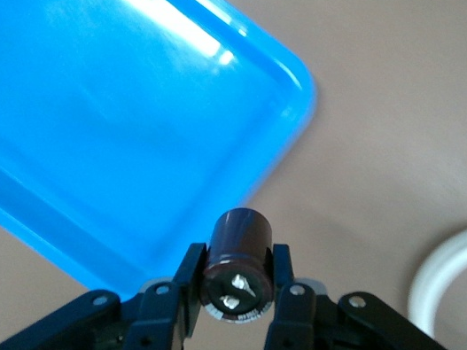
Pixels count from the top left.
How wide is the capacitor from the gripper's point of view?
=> 2.7 centimeters, roughly.
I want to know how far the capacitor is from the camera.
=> It's 14.1 centimeters away.
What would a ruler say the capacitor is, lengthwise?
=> My estimate is 4.9 centimeters.
